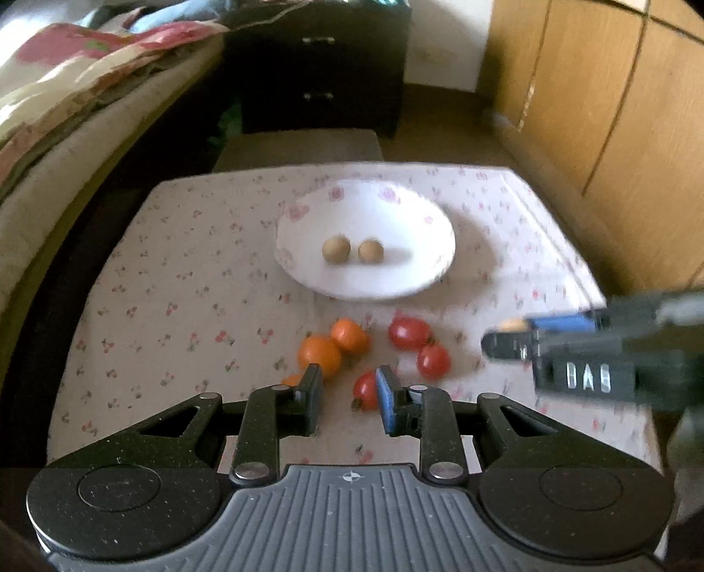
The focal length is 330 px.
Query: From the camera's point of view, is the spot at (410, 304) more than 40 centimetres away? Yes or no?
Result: no
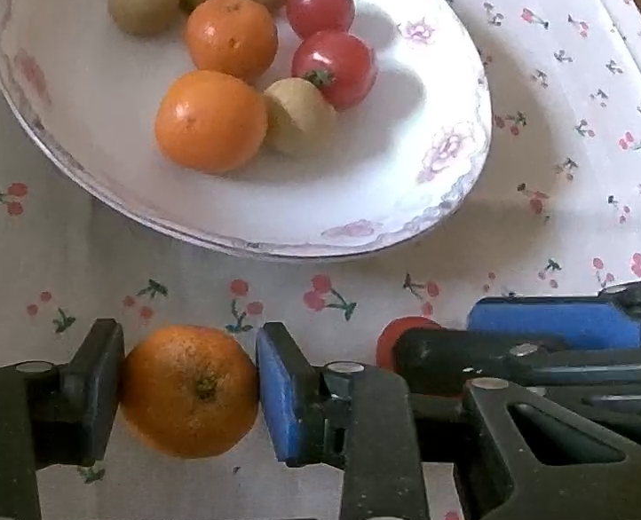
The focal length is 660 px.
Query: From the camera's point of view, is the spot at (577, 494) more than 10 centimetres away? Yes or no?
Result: no
